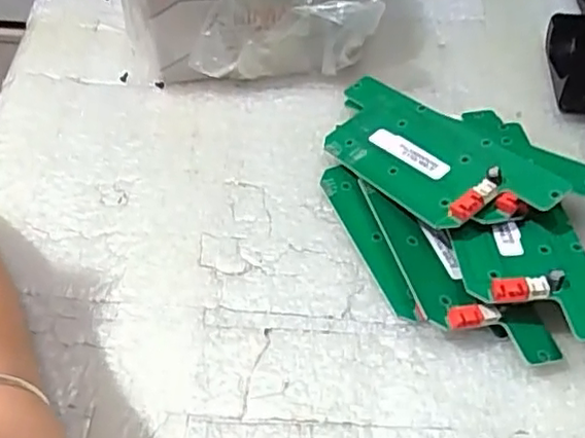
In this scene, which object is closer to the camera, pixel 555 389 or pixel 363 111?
pixel 555 389

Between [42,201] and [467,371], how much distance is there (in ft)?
0.739

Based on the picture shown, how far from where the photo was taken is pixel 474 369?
295 millimetres

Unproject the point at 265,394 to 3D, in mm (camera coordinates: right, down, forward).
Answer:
(-12, 76, 285)

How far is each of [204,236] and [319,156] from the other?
7.8 centimetres

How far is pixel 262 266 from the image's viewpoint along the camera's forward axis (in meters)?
0.320

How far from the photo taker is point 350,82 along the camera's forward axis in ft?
1.262

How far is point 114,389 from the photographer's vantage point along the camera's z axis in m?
0.282

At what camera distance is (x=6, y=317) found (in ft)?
0.787

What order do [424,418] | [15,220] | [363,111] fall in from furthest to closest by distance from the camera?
[363,111] > [15,220] > [424,418]

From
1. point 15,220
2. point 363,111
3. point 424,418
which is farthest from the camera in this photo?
point 363,111

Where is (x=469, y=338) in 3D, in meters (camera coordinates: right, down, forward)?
(0.080, 0.054, 0.303)

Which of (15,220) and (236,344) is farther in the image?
(15,220)

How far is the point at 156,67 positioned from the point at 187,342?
0.170 metres

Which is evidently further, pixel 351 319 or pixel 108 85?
pixel 108 85

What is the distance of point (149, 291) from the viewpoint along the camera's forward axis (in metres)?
0.310

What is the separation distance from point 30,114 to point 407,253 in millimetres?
228

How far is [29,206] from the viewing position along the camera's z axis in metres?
0.335

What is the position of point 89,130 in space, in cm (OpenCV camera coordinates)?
(-11.6, -5.1, 36.7)

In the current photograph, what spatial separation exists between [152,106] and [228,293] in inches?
5.30

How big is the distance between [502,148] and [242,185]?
131 mm

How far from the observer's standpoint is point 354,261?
12.74 inches

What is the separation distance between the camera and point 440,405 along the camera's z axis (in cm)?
28.3
